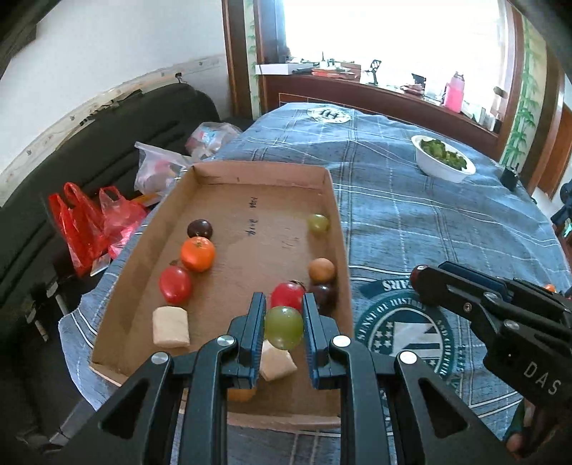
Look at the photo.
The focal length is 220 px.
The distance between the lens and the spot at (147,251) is two hundred four millimetres.
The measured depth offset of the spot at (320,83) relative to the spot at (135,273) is five hundred eighty-four millimetres.
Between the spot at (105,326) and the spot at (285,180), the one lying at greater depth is the spot at (285,180).
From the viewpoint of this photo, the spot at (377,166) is three hundred thirty-three millimetres away.
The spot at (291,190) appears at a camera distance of three hundred three millimetres.
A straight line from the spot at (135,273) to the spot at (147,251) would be thirty millimetres long.
